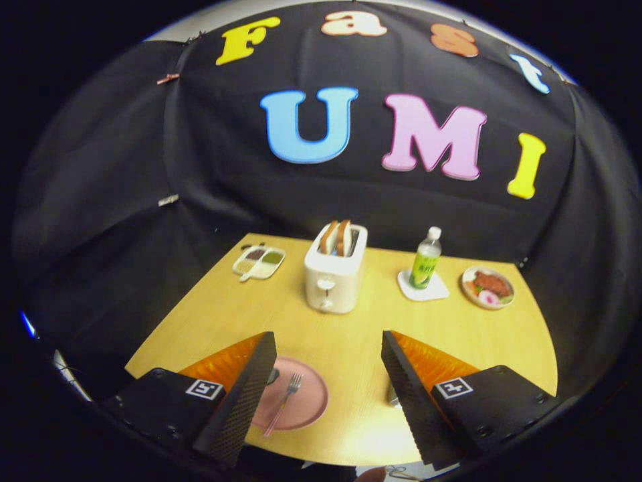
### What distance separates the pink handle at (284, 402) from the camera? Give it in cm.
About 29.6 cm.

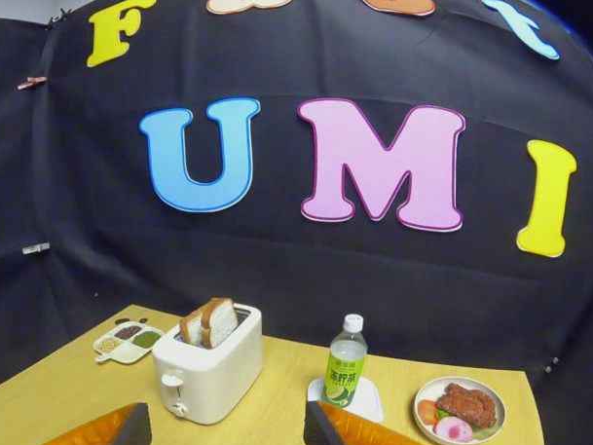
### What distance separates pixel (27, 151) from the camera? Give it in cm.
About 81.4 cm.

